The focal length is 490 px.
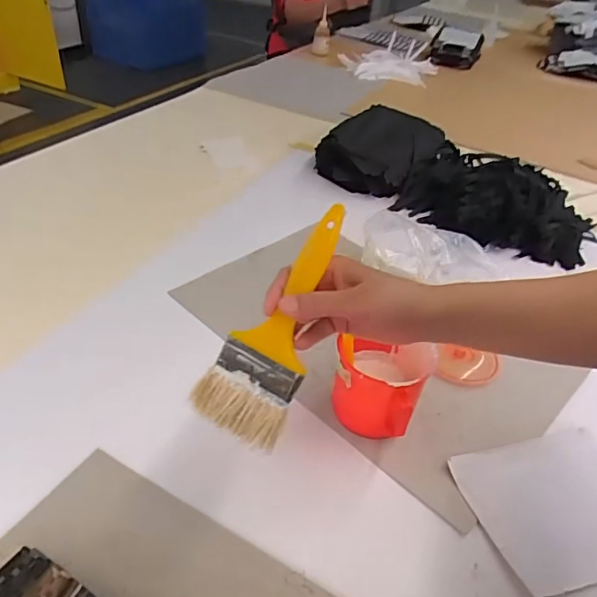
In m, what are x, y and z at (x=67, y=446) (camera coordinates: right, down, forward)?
(-0.454, 0.291, 0.942)

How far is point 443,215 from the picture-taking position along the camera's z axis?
43.09 inches

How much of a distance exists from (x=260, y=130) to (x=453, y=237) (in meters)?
0.714

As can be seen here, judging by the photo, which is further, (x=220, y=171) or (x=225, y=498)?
(x=220, y=171)

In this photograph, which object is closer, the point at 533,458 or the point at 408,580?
the point at 408,580

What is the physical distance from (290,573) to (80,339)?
63.4cm

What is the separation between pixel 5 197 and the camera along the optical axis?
1121 mm

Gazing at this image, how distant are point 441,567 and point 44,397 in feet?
2.479

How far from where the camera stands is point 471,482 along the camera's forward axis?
578 mm

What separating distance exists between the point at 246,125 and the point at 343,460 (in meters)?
1.070

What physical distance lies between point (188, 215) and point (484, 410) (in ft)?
3.287

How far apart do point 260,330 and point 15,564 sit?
335 millimetres

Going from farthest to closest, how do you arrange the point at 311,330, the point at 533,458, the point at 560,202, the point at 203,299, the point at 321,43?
1. the point at 321,43
2. the point at 560,202
3. the point at 203,299
4. the point at 533,458
5. the point at 311,330

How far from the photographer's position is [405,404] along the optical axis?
0.551 metres

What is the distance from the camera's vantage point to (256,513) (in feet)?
1.726

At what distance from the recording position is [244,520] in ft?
1.698

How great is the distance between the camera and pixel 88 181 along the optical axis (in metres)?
1.268

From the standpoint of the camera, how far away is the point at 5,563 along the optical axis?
45.1 cm

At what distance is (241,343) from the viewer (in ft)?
1.295

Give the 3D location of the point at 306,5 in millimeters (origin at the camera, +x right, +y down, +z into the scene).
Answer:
(35, -1362, 2368)

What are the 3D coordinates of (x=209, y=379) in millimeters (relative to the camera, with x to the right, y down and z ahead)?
(-72, 65, 393)

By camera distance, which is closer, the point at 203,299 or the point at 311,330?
the point at 311,330

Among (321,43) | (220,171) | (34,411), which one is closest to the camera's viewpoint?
(34,411)
